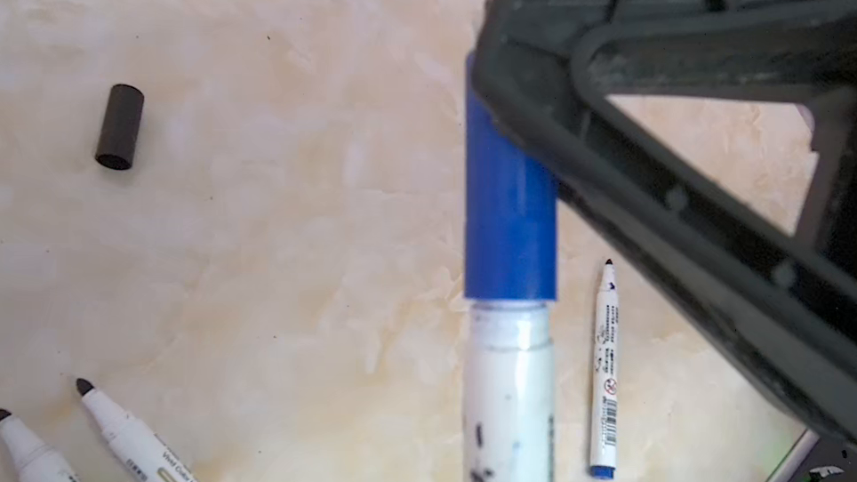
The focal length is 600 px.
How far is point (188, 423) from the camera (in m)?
0.247
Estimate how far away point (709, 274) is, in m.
0.075
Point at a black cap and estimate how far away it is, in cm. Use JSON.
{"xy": [120, 126], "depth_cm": 26.0}
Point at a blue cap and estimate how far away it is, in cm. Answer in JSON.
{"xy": [509, 196], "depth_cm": 8.2}
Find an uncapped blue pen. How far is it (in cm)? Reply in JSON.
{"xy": [604, 369], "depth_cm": 34.5}
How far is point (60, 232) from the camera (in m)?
0.246
